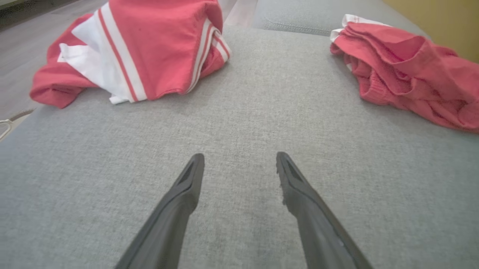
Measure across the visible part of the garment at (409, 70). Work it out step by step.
Physical size ≈ 6.5 cm
Opposite edges: (397, 107), (421, 36)
Size in pixels = √((421 − 397)² + (107 − 36)²) = 75 px
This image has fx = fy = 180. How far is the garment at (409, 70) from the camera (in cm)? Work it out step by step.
Distance = focal length × physical size / size in pixels = 180 × 6.5 / 75 = 15.6 cm
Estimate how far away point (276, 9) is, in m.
0.538
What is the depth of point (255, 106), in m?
0.184
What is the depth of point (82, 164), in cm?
14.2
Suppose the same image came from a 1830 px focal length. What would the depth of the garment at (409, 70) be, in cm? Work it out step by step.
Distance = focal length × physical size / size in pixels = 1830 × 6.5 / 75 = 158.6 cm
